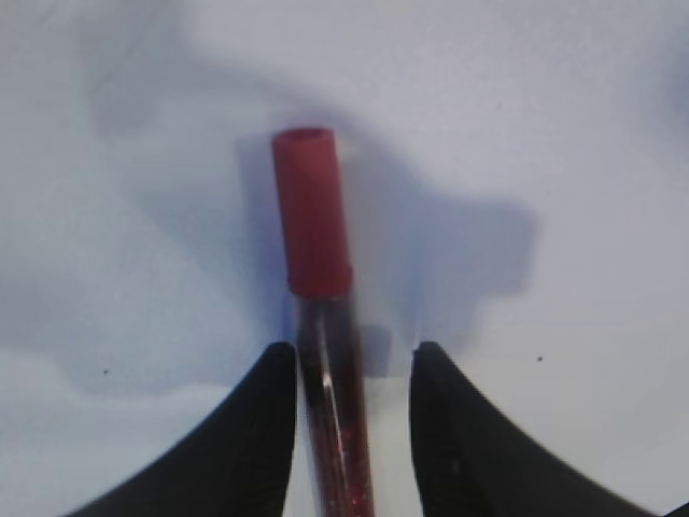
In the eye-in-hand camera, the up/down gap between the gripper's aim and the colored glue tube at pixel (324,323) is 1.7 centimeters up.
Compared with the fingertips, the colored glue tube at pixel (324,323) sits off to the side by 0.7 centimeters to the left.
